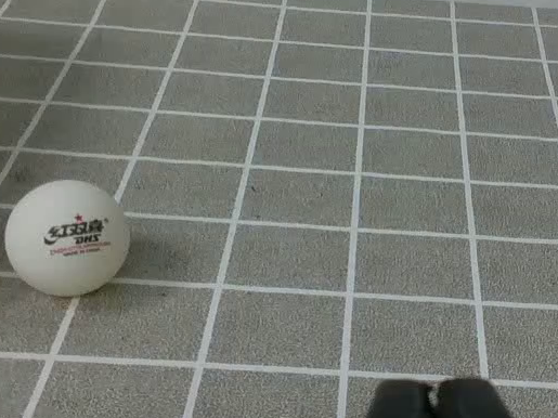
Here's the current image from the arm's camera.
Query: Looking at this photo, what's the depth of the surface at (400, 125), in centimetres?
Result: 45.7 cm
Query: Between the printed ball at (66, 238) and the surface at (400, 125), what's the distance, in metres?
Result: 0.178 m
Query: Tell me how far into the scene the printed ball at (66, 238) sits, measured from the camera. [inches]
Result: 13.4 in
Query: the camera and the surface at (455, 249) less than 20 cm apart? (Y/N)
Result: N
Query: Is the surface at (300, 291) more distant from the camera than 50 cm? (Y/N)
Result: N
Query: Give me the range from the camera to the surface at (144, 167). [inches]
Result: 16.8 in
